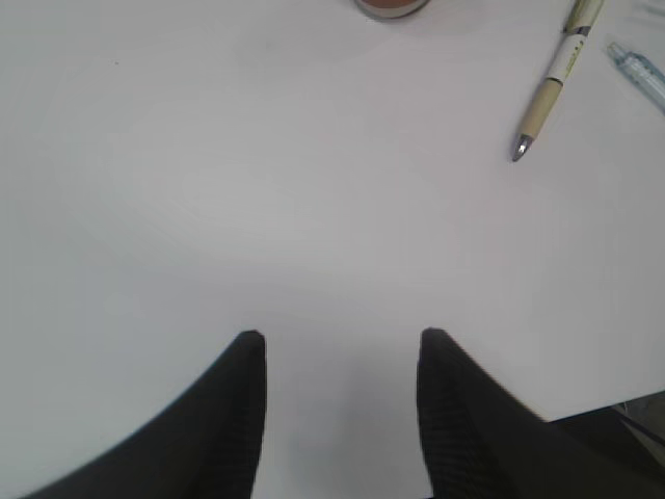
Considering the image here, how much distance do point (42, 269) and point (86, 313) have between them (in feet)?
0.117

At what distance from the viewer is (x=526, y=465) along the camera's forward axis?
0.222ft

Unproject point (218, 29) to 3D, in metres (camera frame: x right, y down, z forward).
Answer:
(-0.069, -0.122, 0.311)

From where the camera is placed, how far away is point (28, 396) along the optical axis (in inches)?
11.45

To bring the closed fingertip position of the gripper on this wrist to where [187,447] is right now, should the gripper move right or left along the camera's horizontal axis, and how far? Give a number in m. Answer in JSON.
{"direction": "left", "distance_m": 0.023}

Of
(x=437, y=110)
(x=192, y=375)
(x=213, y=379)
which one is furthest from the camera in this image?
(x=437, y=110)

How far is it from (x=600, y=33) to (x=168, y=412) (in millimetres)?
353

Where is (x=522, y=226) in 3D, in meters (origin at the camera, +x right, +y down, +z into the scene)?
(0.117, -0.004, 0.319)

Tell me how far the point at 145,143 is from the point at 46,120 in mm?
58

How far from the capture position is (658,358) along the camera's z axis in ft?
1.050

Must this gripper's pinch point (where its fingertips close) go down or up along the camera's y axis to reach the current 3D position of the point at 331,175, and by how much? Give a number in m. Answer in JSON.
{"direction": "up", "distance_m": 0.066}

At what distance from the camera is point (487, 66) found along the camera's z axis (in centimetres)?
32.3

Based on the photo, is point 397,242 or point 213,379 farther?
point 397,242

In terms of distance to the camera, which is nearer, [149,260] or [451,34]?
[149,260]

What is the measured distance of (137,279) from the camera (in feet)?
0.979

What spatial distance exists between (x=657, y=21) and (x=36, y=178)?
1.304ft

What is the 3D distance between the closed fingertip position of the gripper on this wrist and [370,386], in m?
0.195

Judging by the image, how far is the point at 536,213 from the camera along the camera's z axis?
0.320m

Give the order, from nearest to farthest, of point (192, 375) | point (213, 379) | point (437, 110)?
1. point (213, 379)
2. point (192, 375)
3. point (437, 110)

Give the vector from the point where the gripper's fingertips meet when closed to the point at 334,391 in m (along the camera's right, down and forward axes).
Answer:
(-0.002, 0.063, 0.183)

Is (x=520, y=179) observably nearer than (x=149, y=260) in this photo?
No

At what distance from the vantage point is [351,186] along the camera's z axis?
0.312 m

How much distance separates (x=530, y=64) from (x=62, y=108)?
0.285 m

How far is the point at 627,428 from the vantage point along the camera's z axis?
12.65 inches

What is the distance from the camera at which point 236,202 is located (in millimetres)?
305

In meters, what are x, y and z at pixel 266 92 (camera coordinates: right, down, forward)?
(-0.040, -0.085, 0.311)
